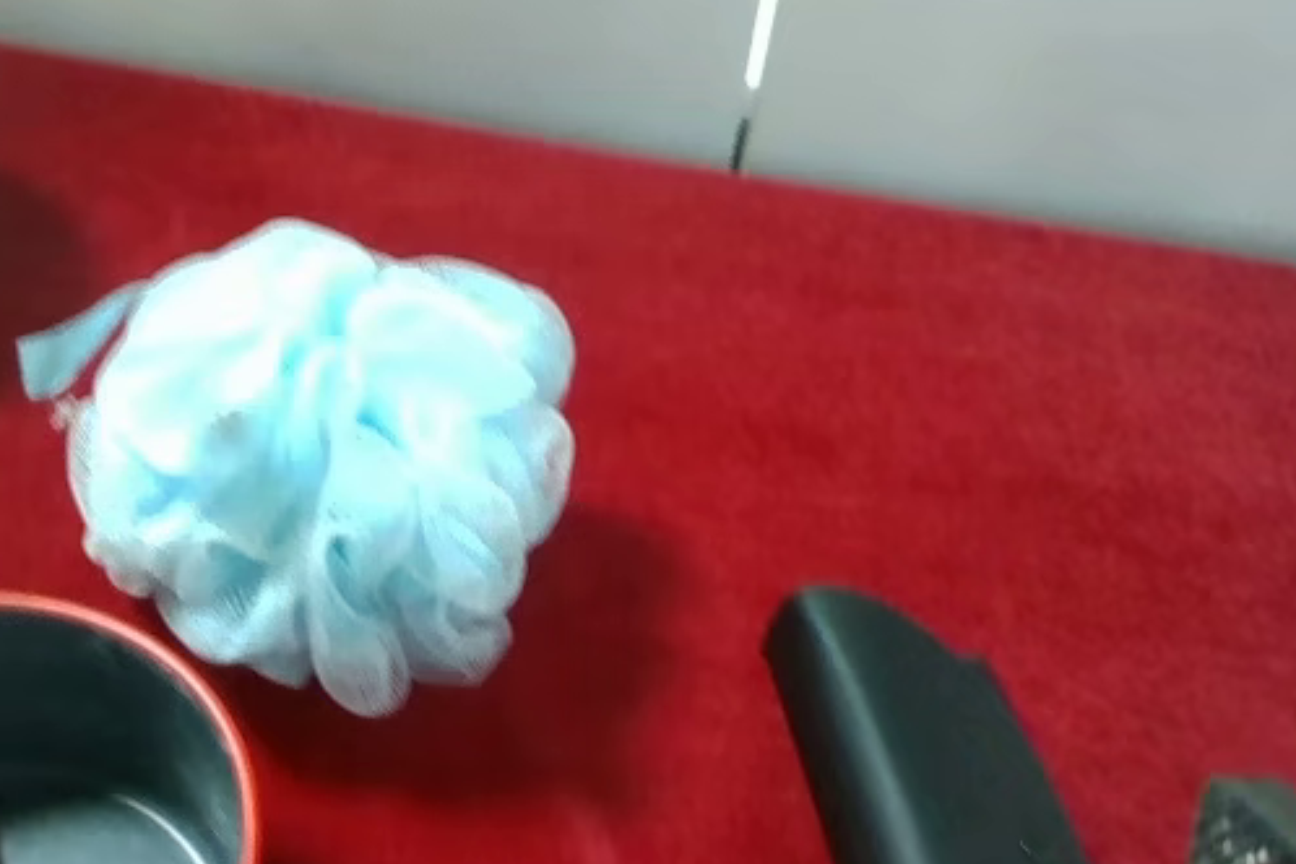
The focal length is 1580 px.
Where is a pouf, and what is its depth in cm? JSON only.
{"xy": [331, 456], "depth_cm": 40.6}
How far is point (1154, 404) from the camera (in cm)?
58.6
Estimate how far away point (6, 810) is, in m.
0.431
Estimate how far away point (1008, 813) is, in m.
0.421
